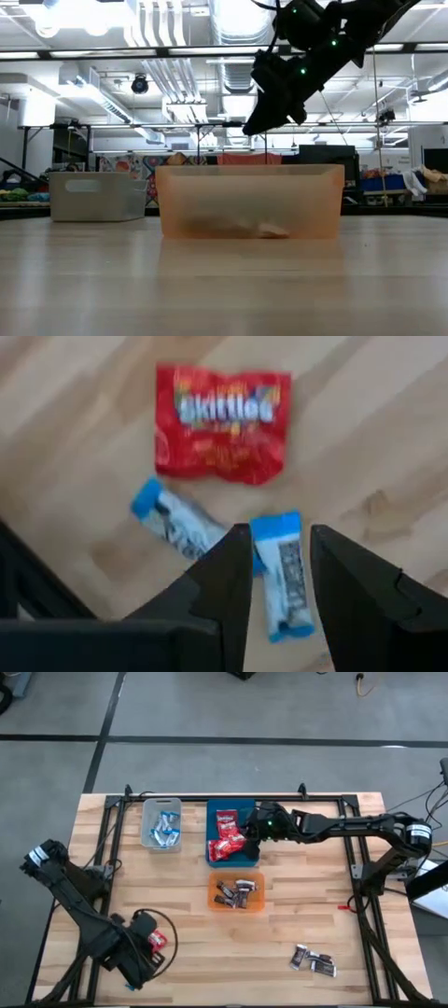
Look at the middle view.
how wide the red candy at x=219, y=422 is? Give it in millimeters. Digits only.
82
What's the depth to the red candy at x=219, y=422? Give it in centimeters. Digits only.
23.1
